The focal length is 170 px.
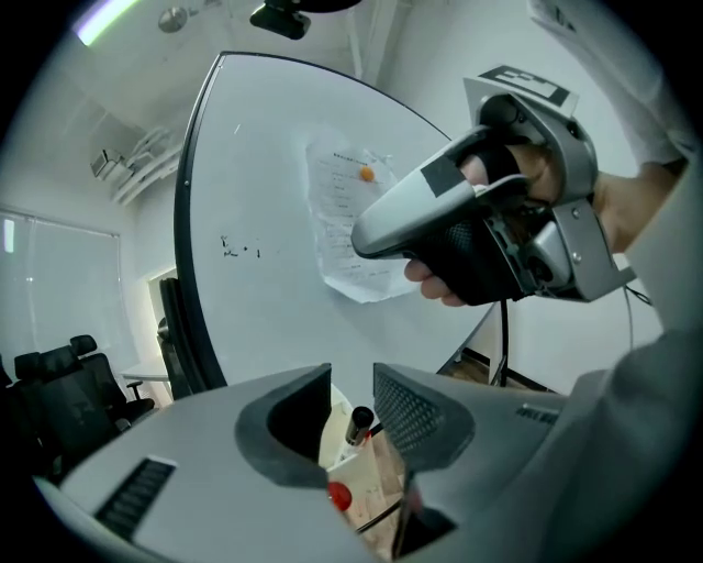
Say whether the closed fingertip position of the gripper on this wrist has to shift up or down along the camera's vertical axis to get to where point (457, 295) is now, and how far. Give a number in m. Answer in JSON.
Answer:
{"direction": "up", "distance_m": 0.043}

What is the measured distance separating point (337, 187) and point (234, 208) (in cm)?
15.6

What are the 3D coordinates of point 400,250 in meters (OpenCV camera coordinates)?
(0.036, -0.024, 0.119)

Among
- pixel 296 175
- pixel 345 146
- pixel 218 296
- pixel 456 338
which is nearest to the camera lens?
pixel 218 296

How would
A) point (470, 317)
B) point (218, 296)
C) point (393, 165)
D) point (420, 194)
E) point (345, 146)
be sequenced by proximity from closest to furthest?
point (420, 194)
point (218, 296)
point (345, 146)
point (393, 165)
point (470, 317)

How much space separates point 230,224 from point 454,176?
22.1 centimetres

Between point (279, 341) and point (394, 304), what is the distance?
194mm

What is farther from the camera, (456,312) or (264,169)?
(456,312)

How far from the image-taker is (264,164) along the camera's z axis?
0.610 ft

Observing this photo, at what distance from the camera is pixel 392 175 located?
1.013ft

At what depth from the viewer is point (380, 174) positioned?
297mm

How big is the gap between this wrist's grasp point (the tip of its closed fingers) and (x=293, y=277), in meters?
0.135

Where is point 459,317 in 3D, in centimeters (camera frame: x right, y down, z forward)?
(30.0, 9.8, 41.0)

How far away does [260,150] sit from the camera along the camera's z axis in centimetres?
18.3

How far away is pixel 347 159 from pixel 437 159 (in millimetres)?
237

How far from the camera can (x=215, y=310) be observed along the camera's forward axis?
0.151 m

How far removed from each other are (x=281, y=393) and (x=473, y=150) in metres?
0.166

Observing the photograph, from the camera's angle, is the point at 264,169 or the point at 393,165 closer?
the point at 264,169

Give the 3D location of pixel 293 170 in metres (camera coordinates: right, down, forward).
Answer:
(-0.085, -0.162, 0.207)

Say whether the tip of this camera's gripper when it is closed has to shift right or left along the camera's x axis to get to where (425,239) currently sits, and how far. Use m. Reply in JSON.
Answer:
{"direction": "right", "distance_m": 0.044}

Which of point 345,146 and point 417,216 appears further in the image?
point 345,146

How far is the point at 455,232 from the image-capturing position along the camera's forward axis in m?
0.103

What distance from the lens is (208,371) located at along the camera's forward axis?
13.7cm

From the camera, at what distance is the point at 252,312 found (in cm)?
17.2

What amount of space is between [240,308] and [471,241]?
0.750 ft

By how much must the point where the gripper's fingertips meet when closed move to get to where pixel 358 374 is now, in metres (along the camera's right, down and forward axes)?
(0.002, 0.089, 0.126)

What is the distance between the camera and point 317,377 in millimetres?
71
